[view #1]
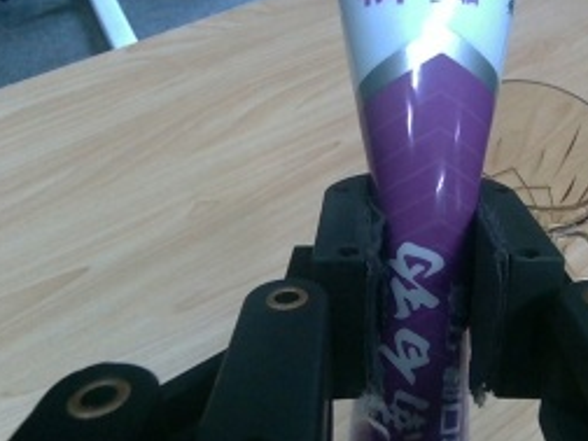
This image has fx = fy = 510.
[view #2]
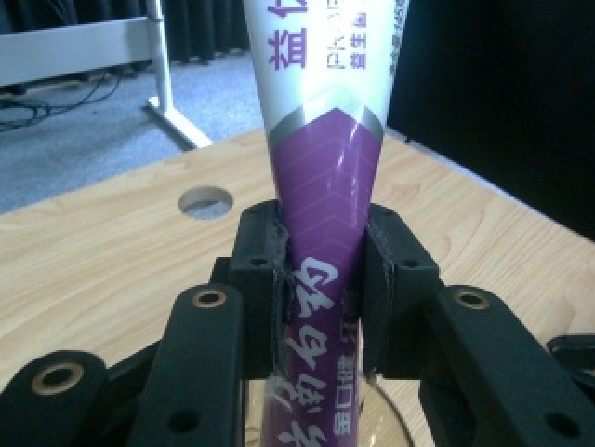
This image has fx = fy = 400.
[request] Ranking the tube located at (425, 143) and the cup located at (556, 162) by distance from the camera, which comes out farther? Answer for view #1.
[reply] The cup is farther.
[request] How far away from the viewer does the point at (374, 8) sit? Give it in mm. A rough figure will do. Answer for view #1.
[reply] About 78 millimetres.
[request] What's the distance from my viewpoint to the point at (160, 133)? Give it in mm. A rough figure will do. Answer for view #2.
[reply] Depth: 1524 millimetres.
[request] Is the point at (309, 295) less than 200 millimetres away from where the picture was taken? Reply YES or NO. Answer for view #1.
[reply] YES.
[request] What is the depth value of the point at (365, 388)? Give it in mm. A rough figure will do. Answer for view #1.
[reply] The depth is 83 millimetres.
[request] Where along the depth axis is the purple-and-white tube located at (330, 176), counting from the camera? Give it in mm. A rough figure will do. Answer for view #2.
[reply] I'd estimate 85 millimetres.
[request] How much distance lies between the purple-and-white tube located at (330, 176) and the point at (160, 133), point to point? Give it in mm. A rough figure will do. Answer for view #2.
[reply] About 1571 millimetres apart.
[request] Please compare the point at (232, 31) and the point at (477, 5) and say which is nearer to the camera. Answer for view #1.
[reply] The point at (477, 5) is closer to the camera.
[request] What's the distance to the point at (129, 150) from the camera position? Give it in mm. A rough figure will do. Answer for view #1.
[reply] I'd estimate 363 millimetres.
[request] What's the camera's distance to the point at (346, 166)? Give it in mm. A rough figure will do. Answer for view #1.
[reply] Its depth is about 335 millimetres.
